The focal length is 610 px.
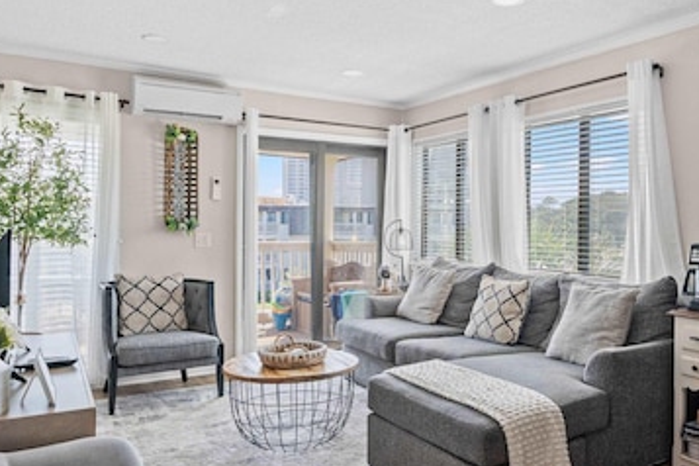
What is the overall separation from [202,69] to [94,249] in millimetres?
1667

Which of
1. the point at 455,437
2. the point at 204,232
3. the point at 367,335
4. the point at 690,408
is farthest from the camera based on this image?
the point at 204,232

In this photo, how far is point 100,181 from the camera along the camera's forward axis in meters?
4.96

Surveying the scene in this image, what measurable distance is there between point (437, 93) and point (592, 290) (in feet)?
9.31

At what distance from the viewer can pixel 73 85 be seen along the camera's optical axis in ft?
16.3

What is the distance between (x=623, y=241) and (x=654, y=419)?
4.16 ft

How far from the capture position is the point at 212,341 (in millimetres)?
4630

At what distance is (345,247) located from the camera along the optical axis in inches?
248

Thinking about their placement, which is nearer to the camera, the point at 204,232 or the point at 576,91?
the point at 576,91

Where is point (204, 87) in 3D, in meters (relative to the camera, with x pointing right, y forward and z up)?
(-1.20, 5.34, 1.24)

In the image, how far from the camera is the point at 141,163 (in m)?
5.22

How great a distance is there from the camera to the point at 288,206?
605 centimetres

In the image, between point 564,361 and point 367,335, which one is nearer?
point 564,361

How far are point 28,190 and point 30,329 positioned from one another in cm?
153

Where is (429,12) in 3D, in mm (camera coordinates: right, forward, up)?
(491, 3584, 1321)

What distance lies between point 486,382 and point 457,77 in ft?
10.0

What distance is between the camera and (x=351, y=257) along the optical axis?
249 inches

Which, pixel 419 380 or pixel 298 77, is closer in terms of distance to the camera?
pixel 419 380

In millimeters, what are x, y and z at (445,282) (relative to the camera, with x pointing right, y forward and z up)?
(785, 4826, -400)

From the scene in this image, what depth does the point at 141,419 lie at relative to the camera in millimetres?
4231

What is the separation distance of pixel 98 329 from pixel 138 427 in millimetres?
1154

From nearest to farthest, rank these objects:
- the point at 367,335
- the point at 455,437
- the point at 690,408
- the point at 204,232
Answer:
the point at 455,437 → the point at 690,408 → the point at 367,335 → the point at 204,232

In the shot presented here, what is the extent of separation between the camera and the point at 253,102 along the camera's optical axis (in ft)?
18.6
